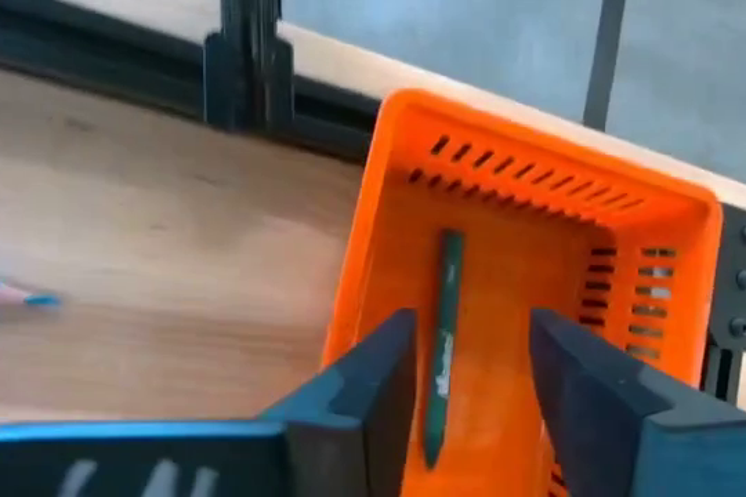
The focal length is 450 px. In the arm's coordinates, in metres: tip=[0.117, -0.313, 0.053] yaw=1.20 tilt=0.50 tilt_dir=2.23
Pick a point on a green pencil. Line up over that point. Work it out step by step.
Green pencil: pixel (451, 236)
Spot straight below the gripper: (418, 307)
Error right in the image ~ 0.011 m
Error up in the image ~ 0.027 m
Image right, in the arm's axes = (cos(yaw), sin(yaw)) = (cos(1.20), sin(1.20)) = (0.362, 0.932)
Image up, in the arm's axes = (-sin(yaw), cos(yaw)) = (-0.932, 0.362)
Move = error right * image right + error up * image up = 0.011 * (0.362, 0.932) + 0.027 * (-0.932, 0.362) = (-0.021, 0.020) m
New position = tip + move = (0.117, -0.313) + (-0.021, 0.020) = (0.096, -0.293) m
Length of the move = sqrt((-0.021)**2 + 0.020**2) = 0.029 m
Lined up before moving (within 0.02 m)? 0.029 >= 0.02, so no
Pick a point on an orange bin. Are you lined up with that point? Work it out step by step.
Orange bin: pixel (591, 232)
Spot straight below the gripper: (418, 307)
Error right in the image ~ 0.072 m
Error up in the image ~ 0.030 m
Image right, in the arm's axes = (cos(yaw), sin(yaw)) = (cos(1.20), sin(1.20)) = (0.362, 0.932)
Image up, in the arm's axes = (-sin(yaw), cos(yaw)) = (-0.932, 0.362)
Move = error right * image right + error up * image up = 0.072 * (0.362, 0.932) + 0.030 * (-0.932, 0.362) = (-0.002, 0.078) m
New position = tip + move = (0.117, -0.313) + (-0.002, 0.078) = (0.115, -0.235) m
Length of the move = sqrt((-0.002)**2 + 0.078**2) = 0.078 m
Lined up (within 0.02 m)? 0.078 >= 0.02, so no
